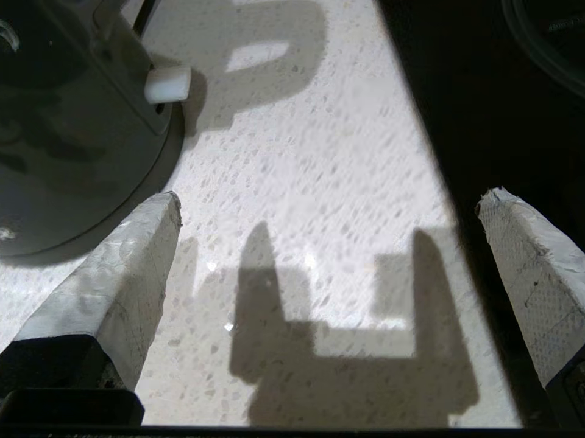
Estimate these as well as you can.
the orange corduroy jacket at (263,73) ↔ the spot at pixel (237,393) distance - Can't see any orange corduroy jacket
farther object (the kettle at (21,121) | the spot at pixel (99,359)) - The kettle at (21,121)
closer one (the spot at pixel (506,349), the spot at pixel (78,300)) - The spot at pixel (78,300)
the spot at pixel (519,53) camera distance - 0.195 m
